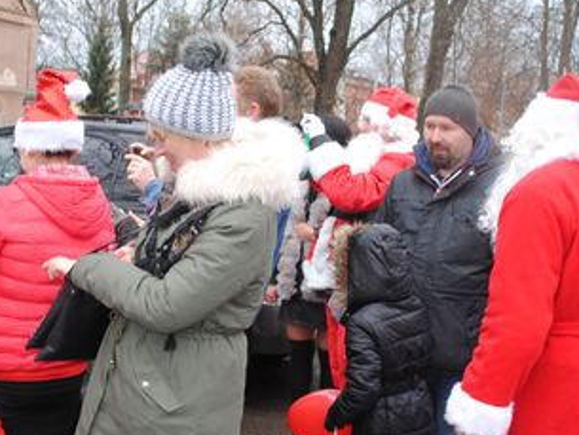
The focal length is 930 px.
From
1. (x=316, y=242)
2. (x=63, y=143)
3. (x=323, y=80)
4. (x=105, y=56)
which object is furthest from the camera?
(x=105, y=56)

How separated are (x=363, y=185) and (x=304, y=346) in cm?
131

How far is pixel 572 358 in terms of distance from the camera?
2641mm

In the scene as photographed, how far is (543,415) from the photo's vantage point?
8.75 feet

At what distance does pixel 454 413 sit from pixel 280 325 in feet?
11.5

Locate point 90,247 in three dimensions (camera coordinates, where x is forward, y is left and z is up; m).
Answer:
(3.13, 0.67, -0.10)

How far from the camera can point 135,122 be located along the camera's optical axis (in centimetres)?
667

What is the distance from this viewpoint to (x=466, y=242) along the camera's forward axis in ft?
12.2

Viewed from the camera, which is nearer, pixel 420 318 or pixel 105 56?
pixel 420 318

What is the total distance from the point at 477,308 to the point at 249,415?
10.00ft

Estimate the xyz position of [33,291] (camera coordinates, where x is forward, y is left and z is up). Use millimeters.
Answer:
(2993, 834, -240)

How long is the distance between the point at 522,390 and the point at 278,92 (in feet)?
6.88

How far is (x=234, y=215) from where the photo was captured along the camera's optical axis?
8.80 feet

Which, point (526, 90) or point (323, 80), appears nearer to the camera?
point (323, 80)

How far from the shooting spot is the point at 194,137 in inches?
111

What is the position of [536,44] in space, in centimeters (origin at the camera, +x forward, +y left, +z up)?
(3383, -868, 607)

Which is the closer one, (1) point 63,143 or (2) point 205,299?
(2) point 205,299

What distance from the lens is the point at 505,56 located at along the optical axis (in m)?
36.1

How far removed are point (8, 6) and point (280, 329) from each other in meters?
41.0

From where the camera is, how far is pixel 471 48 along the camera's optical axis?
34.8m

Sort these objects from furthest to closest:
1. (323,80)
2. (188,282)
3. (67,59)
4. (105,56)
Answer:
(67,59) → (105,56) → (323,80) → (188,282)

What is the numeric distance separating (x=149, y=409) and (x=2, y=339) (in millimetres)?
628

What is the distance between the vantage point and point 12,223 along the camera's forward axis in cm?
295
